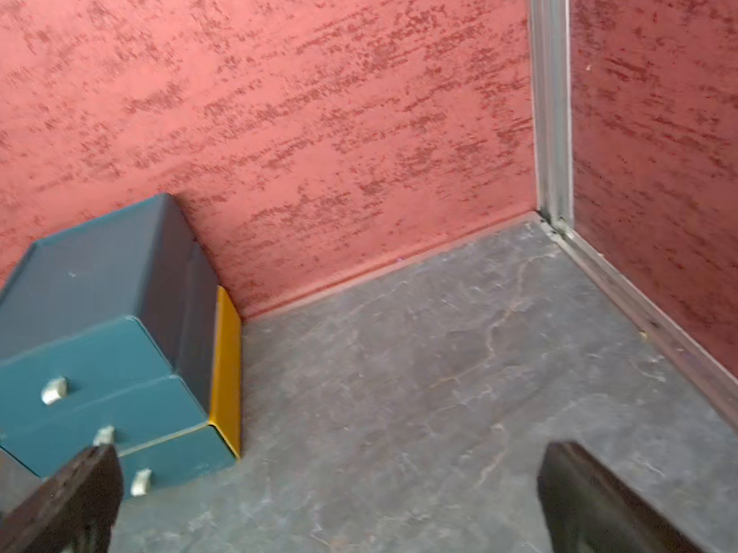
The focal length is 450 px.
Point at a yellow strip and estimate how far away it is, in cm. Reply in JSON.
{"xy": [224, 397], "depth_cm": 50.6}
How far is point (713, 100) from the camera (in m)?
0.378
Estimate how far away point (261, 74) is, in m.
0.530
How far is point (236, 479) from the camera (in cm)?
48.2
